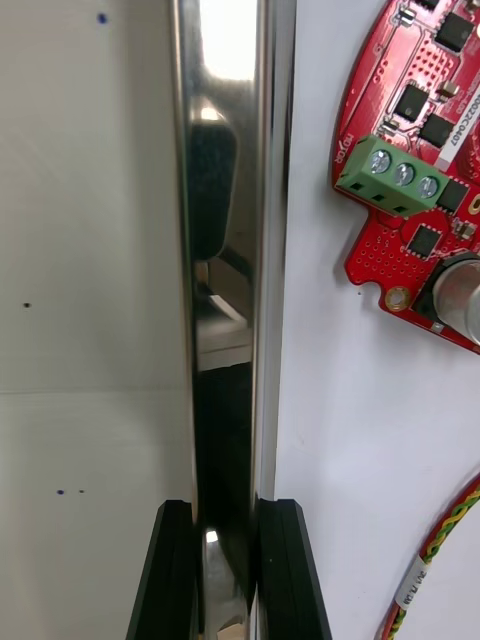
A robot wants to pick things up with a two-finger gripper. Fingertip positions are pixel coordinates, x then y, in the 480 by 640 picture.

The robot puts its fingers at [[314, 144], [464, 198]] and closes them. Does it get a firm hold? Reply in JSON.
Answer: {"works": true}

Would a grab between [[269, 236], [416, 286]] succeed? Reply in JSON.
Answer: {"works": false, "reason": "misses"}

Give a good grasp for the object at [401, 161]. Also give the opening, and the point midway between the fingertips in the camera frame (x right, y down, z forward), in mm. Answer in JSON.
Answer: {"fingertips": [[315, 134], [461, 211]], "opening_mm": 42, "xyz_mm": [37, -33, 91]}

